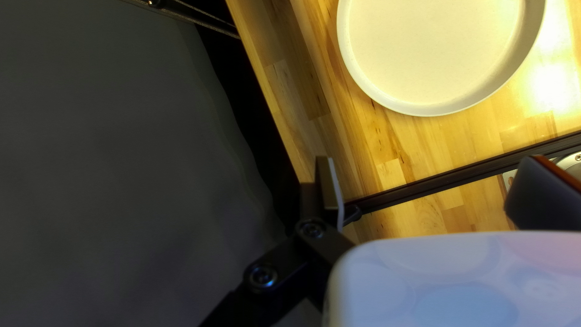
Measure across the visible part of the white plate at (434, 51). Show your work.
Real span ≈ 22.5 cm
Opposite edges: (343, 58), (524, 58)
Span in the image = 524 - 343 = 181 px
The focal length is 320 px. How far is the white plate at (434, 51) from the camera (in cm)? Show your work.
Depth = focal length * real span / span in the image = 320 * 22.5 / 181 = 39.8 cm
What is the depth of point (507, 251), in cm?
7.4
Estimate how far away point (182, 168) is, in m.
0.47
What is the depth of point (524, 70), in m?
0.42
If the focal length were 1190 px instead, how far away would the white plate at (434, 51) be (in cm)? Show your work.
Depth = focal length * real span / span in the image = 1190 * 22.5 / 181 = 147.9 cm
